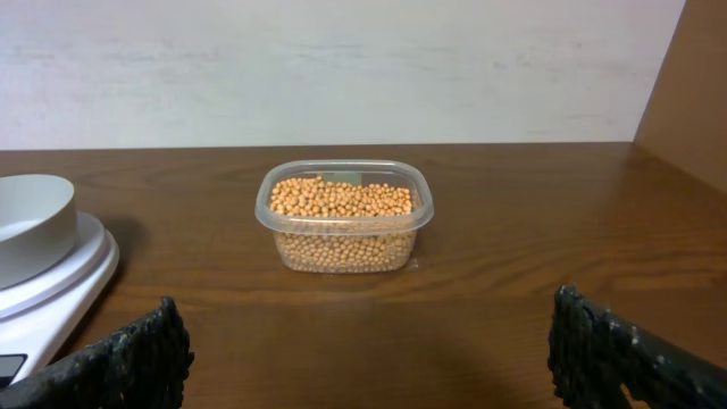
The side offset from the fingertips to the white scale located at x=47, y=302 works out to 24.6 centimeters left.
Moving straight along its axis, the tool tip reaches the level of the white scale after 15.4 centimeters.
